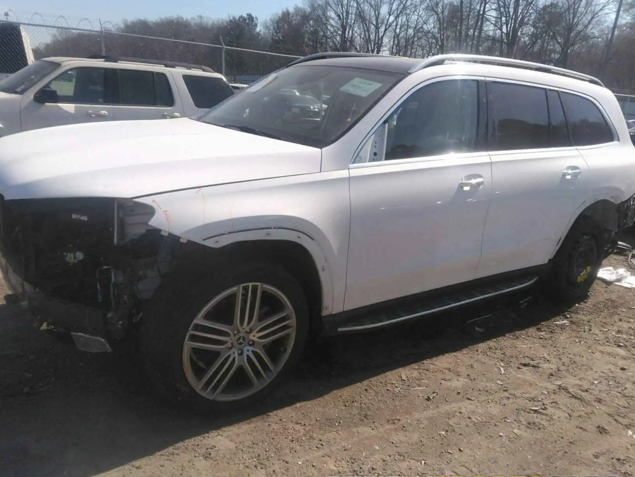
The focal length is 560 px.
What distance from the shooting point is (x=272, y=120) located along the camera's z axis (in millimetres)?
3714

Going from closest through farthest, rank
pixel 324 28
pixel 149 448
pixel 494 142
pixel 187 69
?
pixel 149 448 < pixel 494 142 < pixel 187 69 < pixel 324 28

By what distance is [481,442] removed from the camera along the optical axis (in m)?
3.05

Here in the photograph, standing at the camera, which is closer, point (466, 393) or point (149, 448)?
point (149, 448)

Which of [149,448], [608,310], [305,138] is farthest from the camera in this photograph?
[608,310]

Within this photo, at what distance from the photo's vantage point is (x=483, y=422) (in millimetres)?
3236

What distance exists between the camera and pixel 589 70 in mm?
52748

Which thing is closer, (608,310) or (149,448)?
(149,448)

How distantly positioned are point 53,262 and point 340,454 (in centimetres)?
171

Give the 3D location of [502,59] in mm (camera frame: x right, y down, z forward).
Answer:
(1474, -1428, 4407)

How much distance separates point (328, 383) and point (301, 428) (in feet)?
1.70

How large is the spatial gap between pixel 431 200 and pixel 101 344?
2067 mm

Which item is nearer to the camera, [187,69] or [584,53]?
[187,69]

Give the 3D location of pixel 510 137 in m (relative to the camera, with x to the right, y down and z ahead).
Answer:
(1.45, -0.76, 4.13)

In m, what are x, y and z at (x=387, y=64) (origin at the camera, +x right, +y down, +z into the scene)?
(0.48, -1.19, 3.83)

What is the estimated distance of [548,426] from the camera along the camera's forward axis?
3.24m

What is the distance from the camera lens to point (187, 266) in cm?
278

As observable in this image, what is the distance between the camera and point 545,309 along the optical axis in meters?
5.01

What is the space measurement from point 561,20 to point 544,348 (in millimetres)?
56001

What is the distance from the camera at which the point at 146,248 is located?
268 centimetres

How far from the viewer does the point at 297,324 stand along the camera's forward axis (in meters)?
3.18

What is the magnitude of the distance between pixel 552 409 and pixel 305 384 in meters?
1.54

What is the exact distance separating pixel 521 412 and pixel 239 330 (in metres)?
1.79
